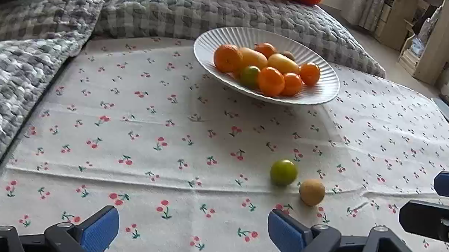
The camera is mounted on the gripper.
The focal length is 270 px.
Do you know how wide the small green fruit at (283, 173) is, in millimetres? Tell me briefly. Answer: Approximately 28 mm.
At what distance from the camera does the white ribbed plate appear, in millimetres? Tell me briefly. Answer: Looks like 332 mm.
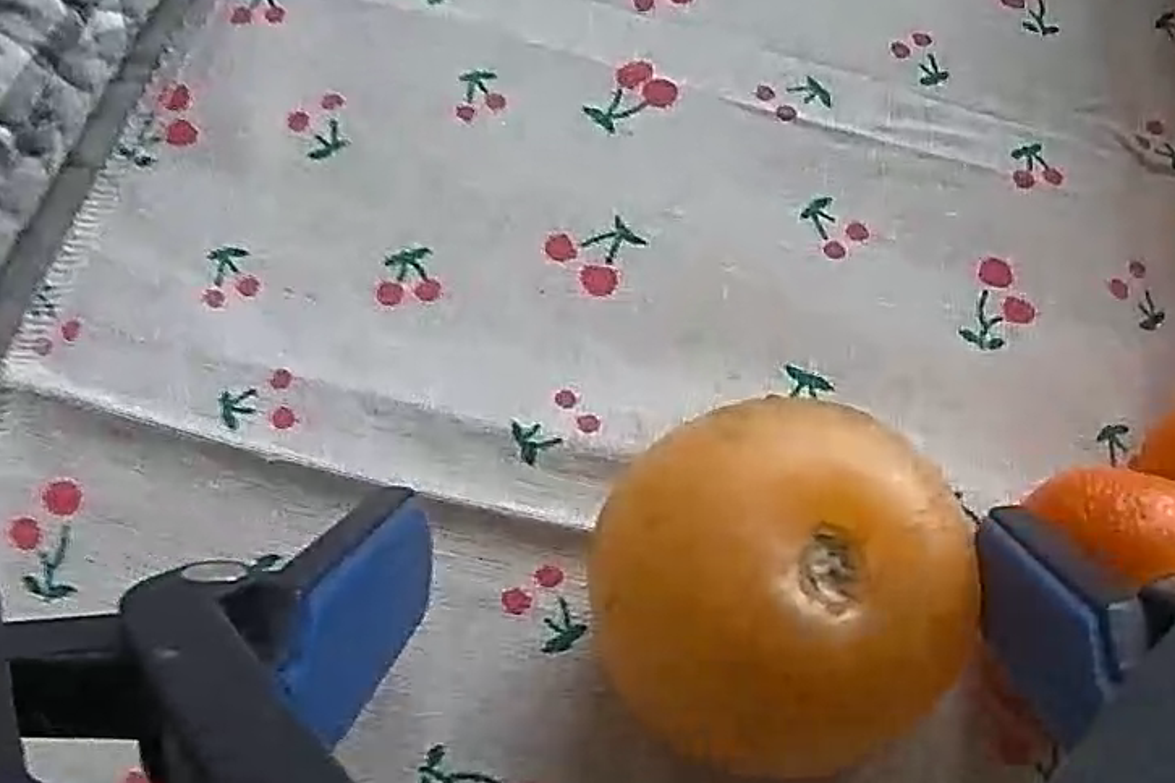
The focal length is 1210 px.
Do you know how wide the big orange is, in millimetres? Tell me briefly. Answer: Approximately 46 mm.
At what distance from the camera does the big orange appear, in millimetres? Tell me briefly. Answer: Looks like 130 mm.
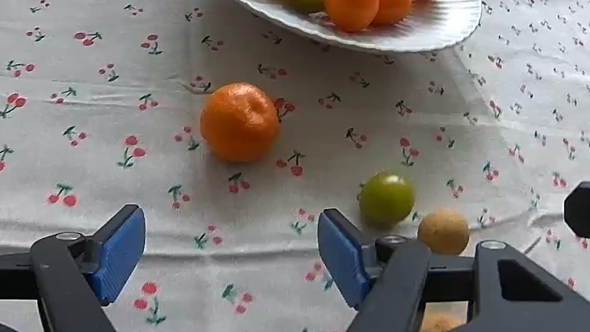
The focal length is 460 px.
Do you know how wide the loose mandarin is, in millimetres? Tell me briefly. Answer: Approximately 37 mm.
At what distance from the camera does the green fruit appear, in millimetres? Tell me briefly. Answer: Looks like 204 mm.
